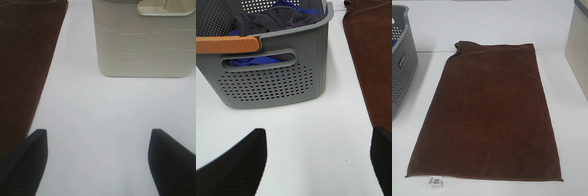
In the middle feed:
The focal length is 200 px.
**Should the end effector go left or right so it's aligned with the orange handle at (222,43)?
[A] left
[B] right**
A

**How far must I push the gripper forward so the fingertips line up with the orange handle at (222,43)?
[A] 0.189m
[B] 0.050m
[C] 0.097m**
A

